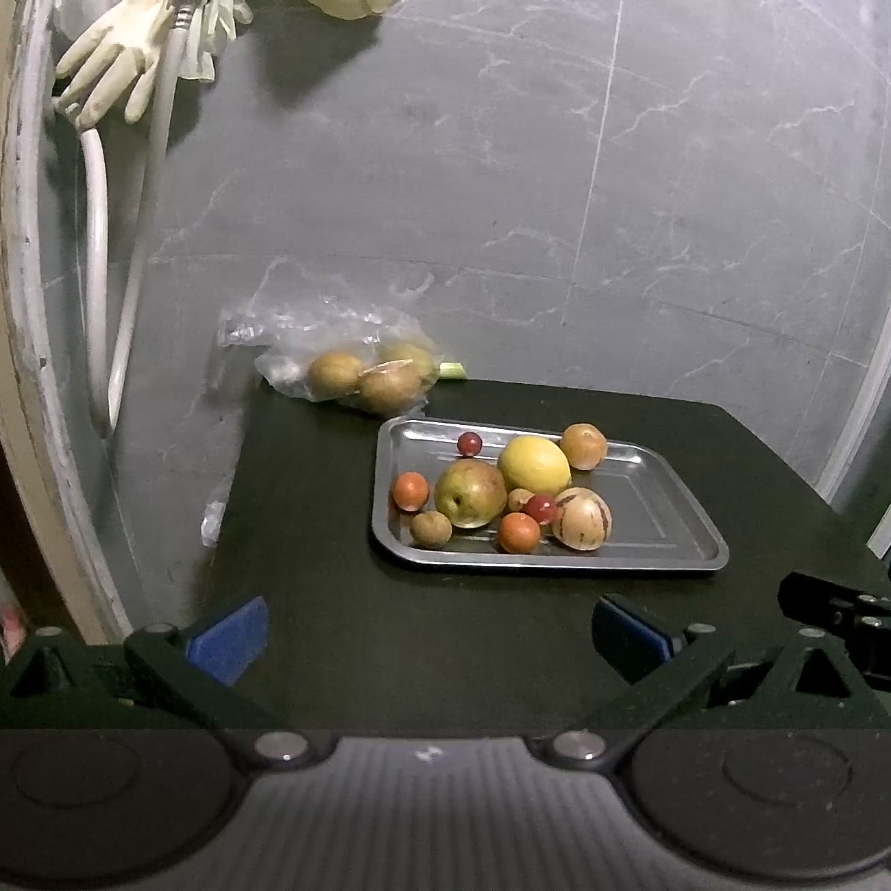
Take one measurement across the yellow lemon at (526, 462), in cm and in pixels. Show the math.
Real size ≈ 6.0 cm
Opposite edges: (498, 459), (570, 469)
Apparent size = √((570 - 498)² + (469 - 459)²) = 73 px
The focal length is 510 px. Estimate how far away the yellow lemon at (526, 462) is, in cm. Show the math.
Distance from the camera = focal length · real size / apparent size = 510 · 6.0 / 73 = 41.9 cm
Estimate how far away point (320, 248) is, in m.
0.52
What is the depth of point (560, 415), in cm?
59.8
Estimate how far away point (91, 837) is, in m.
0.03
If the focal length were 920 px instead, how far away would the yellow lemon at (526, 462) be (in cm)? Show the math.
Distance from the camera = focal length · real size / apparent size = 920 · 6.0 / 73 = 75.6 cm
